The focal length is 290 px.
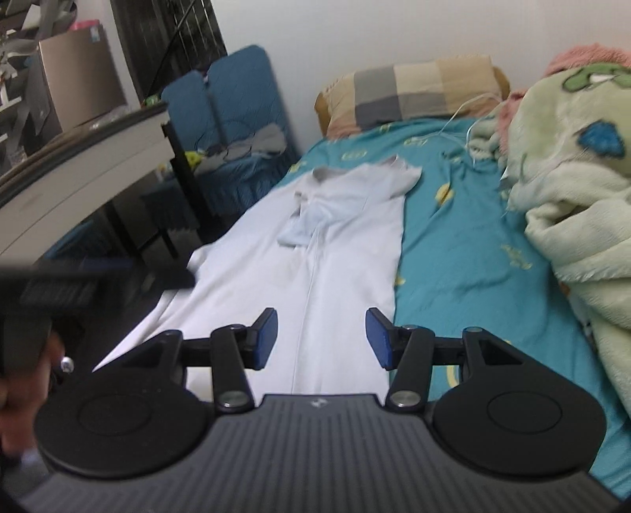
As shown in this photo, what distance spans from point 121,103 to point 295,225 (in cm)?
206.7

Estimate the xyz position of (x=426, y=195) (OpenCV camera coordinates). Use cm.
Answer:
(19.5, -9.3, 51.2)

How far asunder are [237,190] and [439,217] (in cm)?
97.8

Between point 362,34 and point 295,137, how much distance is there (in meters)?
0.64

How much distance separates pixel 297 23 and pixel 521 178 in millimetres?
1283

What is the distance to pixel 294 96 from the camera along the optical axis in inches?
52.26

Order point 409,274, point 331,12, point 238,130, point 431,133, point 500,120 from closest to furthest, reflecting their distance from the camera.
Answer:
point 409,274 < point 500,120 < point 431,133 < point 331,12 < point 238,130

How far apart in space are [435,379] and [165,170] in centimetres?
159.4

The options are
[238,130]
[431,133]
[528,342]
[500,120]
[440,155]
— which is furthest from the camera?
[238,130]

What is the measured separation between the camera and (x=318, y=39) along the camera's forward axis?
1118mm

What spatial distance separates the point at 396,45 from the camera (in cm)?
102.6

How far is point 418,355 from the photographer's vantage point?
75mm

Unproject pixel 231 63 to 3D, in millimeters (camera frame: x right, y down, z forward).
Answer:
(-464, -948, 1265)

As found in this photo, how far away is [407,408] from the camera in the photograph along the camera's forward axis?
0.181 feet

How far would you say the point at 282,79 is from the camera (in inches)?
50.91

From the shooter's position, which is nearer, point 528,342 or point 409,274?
point 528,342

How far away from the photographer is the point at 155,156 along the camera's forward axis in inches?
31.39

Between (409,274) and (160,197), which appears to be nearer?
(409,274)

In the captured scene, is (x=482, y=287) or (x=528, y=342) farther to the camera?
(x=482, y=287)

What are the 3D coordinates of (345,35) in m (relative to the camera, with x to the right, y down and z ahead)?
(0.113, -0.943, 1.069)

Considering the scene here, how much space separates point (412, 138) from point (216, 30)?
1.31 m

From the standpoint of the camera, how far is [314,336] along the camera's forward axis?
0.30 m

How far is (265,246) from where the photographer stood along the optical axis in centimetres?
50.5
